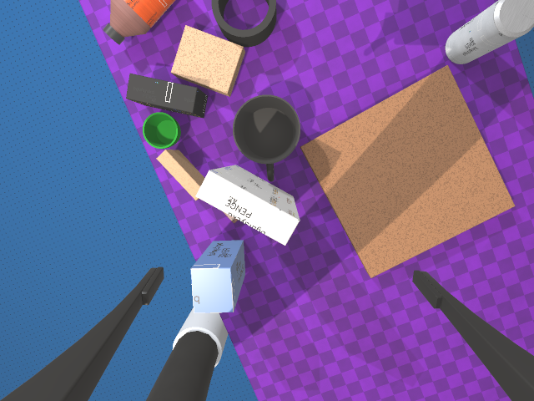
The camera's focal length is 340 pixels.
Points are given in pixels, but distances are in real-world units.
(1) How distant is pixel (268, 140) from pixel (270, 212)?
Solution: 233 mm
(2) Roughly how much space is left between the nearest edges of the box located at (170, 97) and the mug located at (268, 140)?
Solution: 63 mm
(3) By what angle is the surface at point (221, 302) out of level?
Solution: 0 degrees
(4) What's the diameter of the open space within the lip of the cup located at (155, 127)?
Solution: 51 mm
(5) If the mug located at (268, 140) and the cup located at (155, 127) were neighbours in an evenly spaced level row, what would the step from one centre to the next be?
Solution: 171 mm
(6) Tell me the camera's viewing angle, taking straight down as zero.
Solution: 8 degrees
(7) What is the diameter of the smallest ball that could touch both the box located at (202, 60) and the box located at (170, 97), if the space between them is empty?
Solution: 11 mm
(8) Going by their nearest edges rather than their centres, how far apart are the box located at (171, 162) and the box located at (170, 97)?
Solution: 61 mm
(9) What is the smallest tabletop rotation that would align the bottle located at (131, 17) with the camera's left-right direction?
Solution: 45 degrees
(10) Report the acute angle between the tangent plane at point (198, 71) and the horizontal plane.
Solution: 0 degrees
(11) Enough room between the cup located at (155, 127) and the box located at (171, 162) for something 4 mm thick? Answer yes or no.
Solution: Yes
